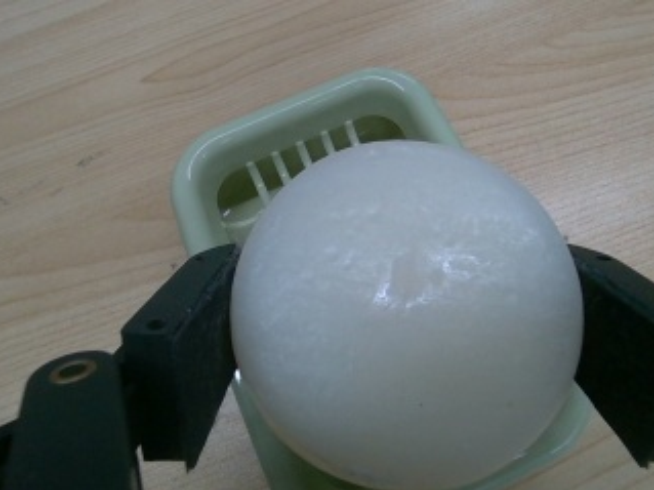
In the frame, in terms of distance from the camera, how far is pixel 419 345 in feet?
0.216

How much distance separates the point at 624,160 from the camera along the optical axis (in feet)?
0.507

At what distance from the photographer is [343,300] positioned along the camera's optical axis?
0.226ft

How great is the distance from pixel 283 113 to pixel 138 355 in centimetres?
9.1

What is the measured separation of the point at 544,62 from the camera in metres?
0.169

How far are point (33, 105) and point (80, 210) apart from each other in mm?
53

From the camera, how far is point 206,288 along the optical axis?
0.259 feet

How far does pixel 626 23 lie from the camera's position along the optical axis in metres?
0.170

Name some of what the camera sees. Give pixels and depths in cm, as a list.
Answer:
- pale green slotted tray [224,169]: 13.9 cm
- white egg-like ball [406,308]: 6.7 cm

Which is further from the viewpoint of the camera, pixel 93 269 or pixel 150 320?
pixel 93 269

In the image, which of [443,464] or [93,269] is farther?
[93,269]

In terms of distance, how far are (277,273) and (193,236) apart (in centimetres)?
6.1

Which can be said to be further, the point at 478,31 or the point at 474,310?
the point at 478,31

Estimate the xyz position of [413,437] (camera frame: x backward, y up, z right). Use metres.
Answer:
(-0.066, -0.029, 0.013)

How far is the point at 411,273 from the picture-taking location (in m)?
0.068

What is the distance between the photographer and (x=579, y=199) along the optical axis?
15.2cm

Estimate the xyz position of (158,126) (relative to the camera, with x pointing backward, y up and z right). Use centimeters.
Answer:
(-17.5, 4.6, -6.5)
